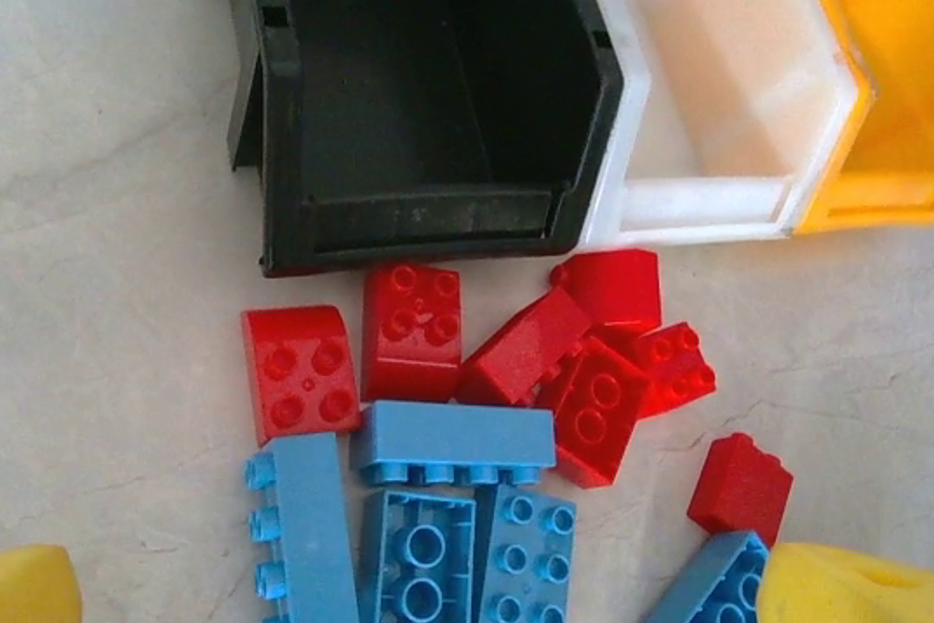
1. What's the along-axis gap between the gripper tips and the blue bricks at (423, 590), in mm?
88 mm
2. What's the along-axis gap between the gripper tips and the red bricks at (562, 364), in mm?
155 mm
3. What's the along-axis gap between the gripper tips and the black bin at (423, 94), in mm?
240 mm
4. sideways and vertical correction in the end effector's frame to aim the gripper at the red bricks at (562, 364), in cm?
right 5.6 cm and down 5.4 cm
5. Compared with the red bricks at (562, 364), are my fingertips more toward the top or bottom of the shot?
bottom
